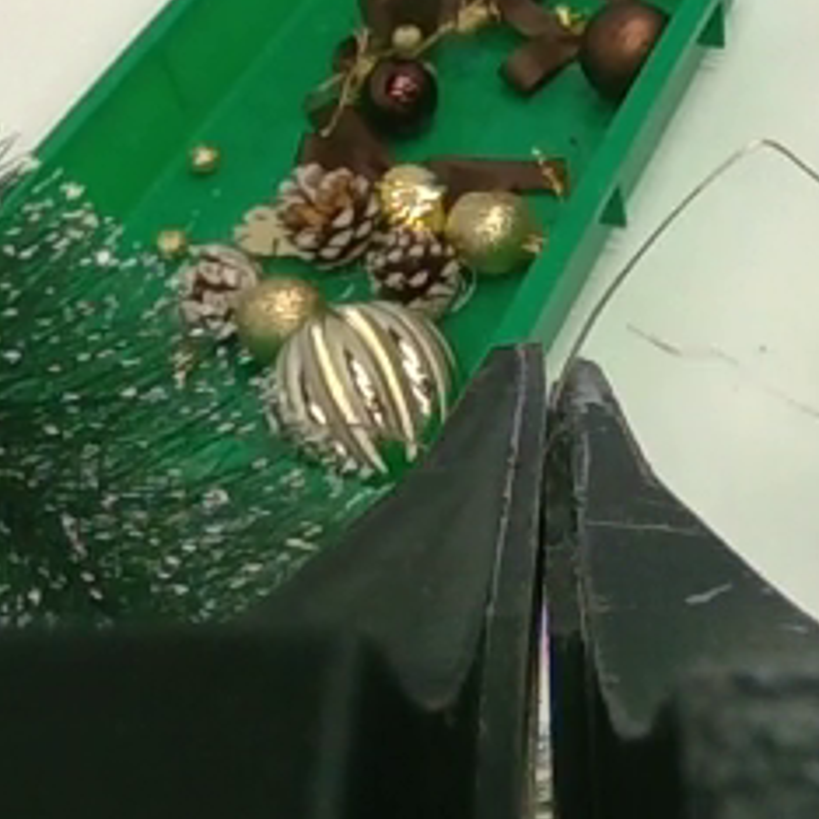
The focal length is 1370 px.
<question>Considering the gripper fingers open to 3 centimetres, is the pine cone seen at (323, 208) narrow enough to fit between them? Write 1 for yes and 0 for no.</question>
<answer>0</answer>
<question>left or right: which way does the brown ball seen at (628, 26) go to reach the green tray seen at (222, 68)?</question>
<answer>left</answer>
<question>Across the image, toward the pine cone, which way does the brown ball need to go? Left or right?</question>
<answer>left</answer>
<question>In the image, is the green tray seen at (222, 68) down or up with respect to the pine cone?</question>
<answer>up</answer>
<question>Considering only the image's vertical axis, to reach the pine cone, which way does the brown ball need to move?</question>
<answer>down</answer>
